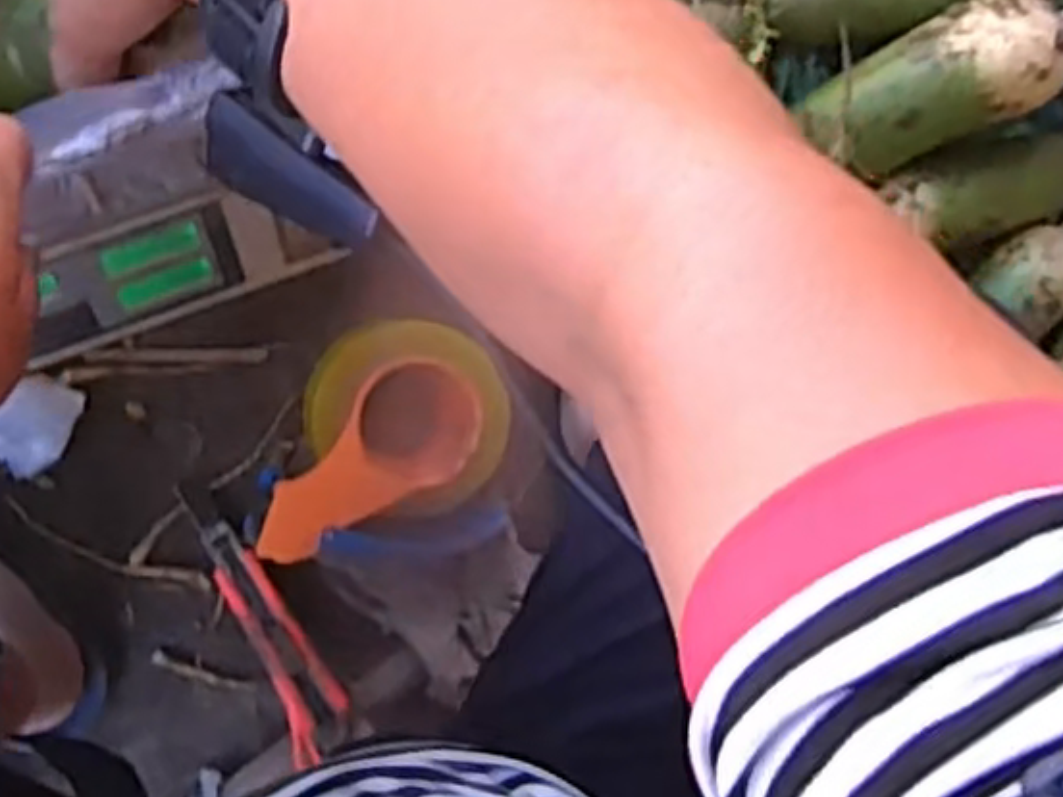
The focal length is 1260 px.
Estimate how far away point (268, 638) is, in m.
0.800
